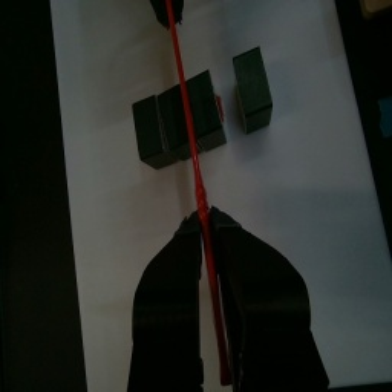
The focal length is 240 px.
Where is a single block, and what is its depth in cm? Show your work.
Pixel: (253, 89)
Endpoints: (237, 93), (268, 86)
Size in pixels = √((268 - 237)² + (93 - 86)²) = 32 px
Real size ≈ 2.3 cm
Depth = focal length · real size / size in pixels = 240 · 2.3 / 32 = 17.2 cm
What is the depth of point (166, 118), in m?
0.193
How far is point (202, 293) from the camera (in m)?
0.218
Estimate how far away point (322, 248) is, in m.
0.199
